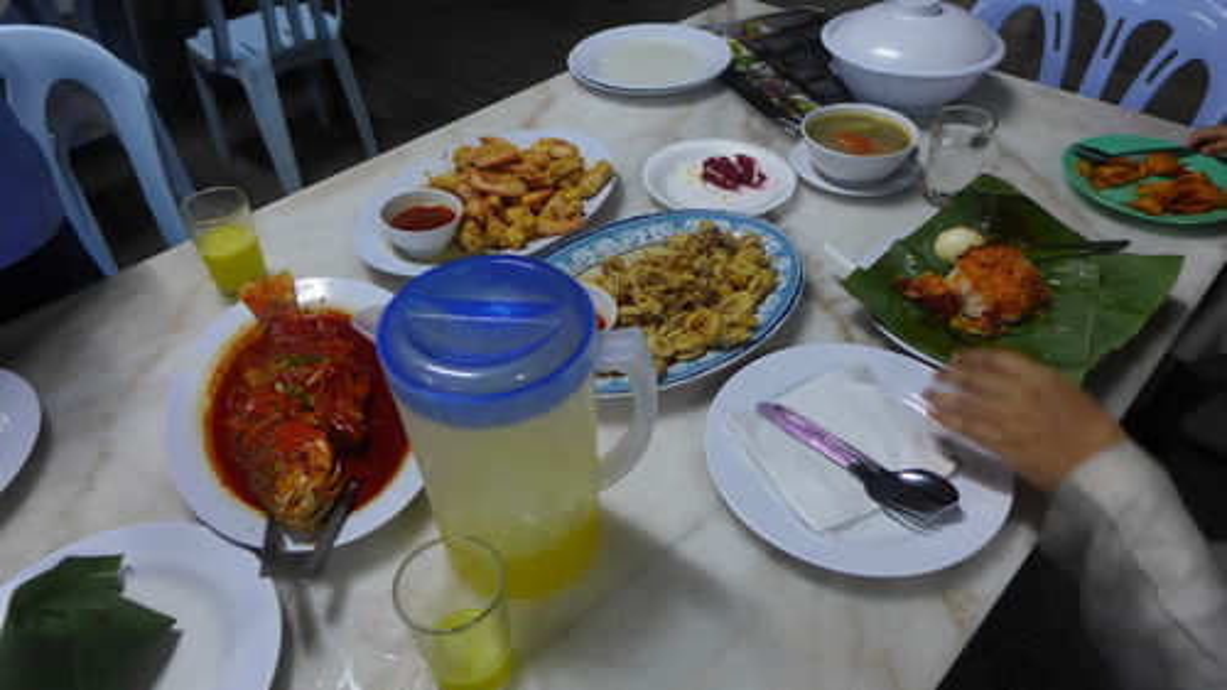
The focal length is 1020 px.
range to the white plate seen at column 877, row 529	74.5 cm.
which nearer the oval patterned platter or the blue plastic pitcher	The blue plastic pitcher.
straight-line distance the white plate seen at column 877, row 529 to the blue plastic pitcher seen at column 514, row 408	30.8 cm.
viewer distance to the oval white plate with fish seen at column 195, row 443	82.4 cm.
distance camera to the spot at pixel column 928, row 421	81.3 cm.
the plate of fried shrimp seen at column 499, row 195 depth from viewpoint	109.1 cm.
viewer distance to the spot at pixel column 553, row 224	106.8 cm.
